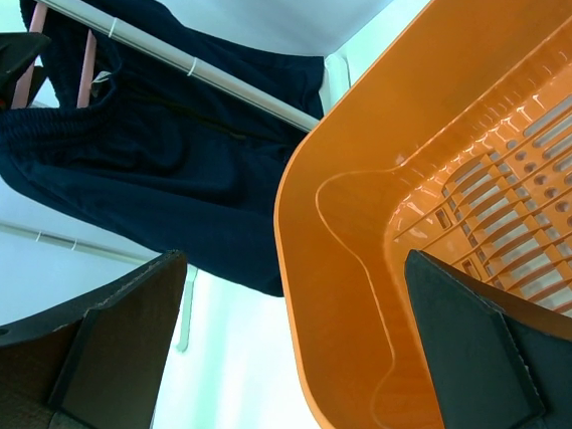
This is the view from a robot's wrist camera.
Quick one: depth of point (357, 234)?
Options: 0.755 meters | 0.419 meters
0.419 meters

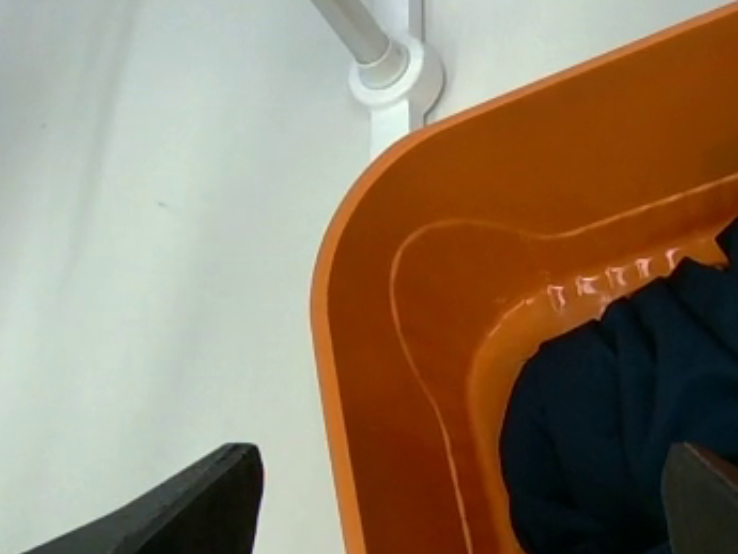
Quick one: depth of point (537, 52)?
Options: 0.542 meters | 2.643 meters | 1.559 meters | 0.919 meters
0.542 meters

